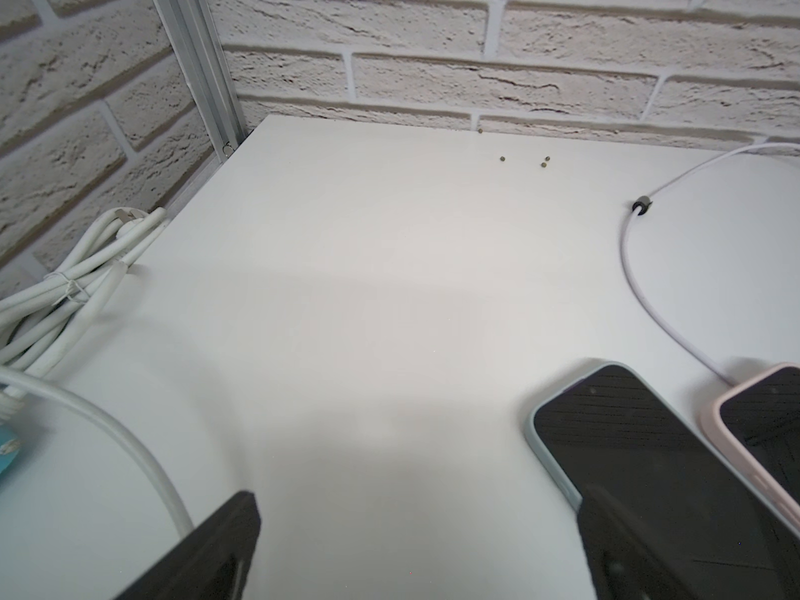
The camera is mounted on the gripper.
Input: The pink-cased phone at (714,428) within 3.2 in of the fingers' ends? Return JSON.
Output: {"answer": false}
